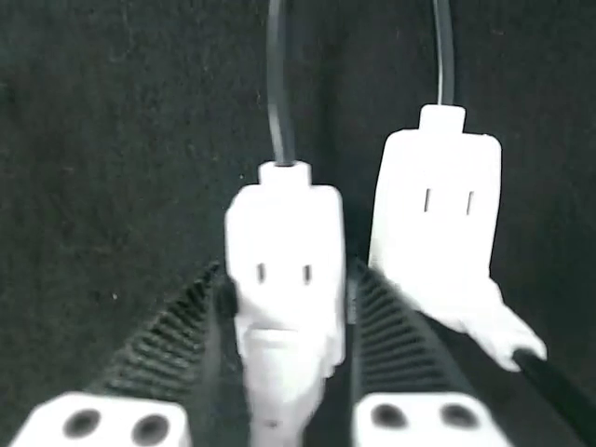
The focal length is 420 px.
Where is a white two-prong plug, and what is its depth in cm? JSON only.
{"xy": [440, 176], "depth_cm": 10.8}
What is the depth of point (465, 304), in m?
0.107
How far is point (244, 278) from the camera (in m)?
0.113
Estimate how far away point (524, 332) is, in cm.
9.3
